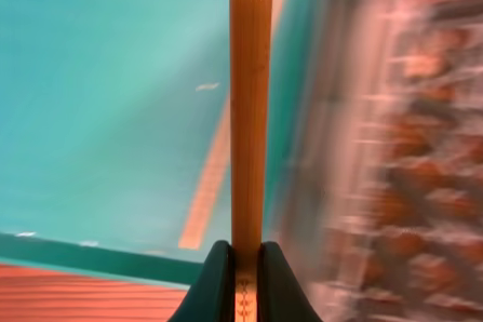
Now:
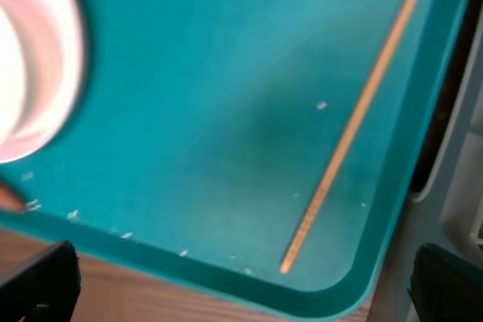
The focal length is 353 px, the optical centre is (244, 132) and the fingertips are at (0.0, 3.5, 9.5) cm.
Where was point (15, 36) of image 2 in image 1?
out of view
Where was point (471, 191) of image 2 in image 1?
[339, 151]
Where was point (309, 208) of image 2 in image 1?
[200, 184]
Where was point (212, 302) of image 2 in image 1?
[126, 288]
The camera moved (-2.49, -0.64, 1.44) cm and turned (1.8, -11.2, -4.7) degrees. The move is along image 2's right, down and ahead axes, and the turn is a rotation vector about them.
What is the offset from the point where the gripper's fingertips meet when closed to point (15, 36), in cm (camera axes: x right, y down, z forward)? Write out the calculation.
Same point in image 1: out of view, so can't triangulate
Depth by eye ≈ 20.8 cm
Right of the camera ≈ -13.7 cm
Down from the camera ≈ -5.8 cm
From the fingertips = (right, down, depth) − fingertips = (-13.7, -5.8, 20.8) − (0.0, 3.5, 9.5) = (-13.7, -9.3, 11.3) cm
Between the fingers? no
